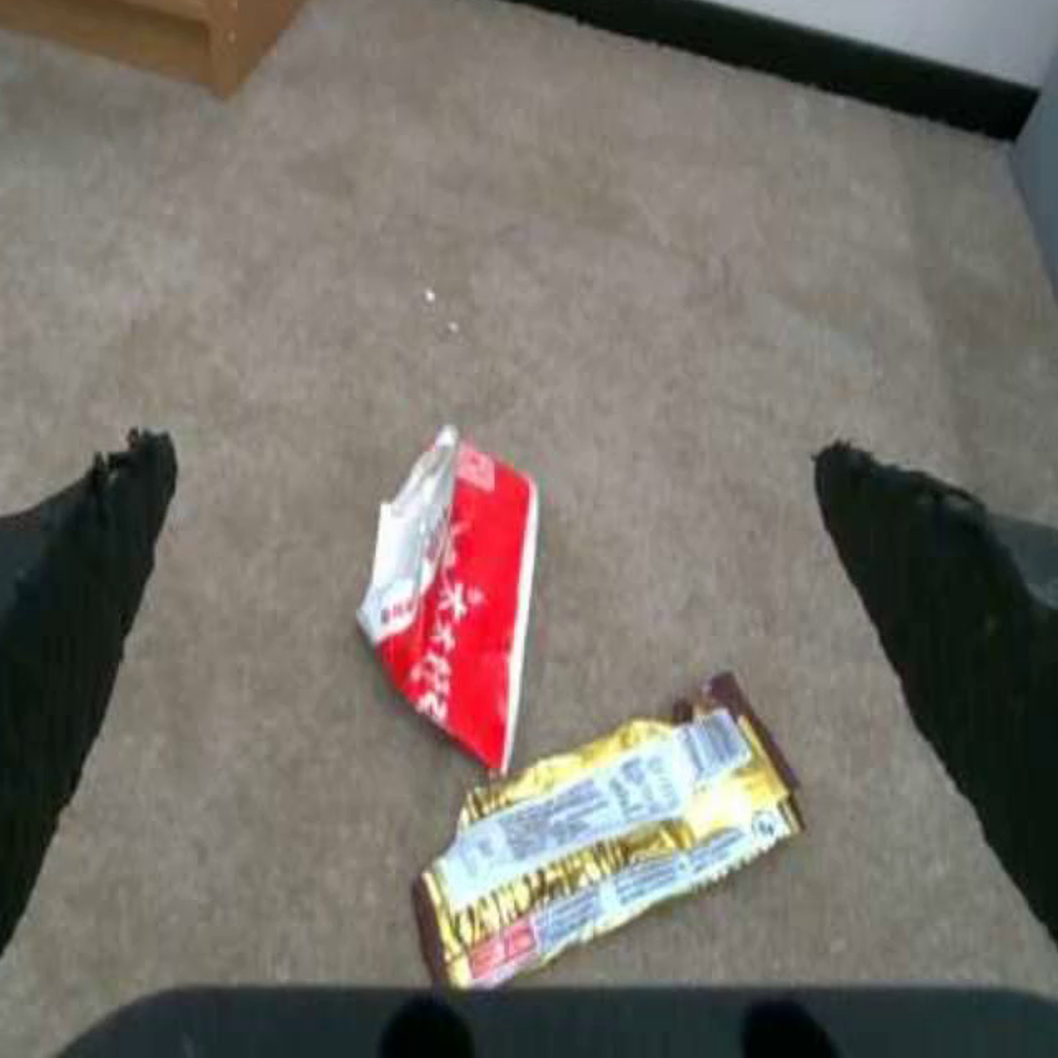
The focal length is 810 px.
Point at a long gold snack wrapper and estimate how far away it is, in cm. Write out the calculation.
Location: (618, 824)
Edge pixels: (420, 920), (776, 749)
Span in pixels = √((776 − 420)² + (920 − 749)²) = 395 px
Actual span ≈ 20.5 cm
Distance = focal length × actual span / span in pixels = 810 × 20.5 / 395 = 42.0 cm
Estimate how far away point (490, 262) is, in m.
0.682
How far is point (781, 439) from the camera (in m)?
0.596
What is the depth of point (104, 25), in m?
0.789
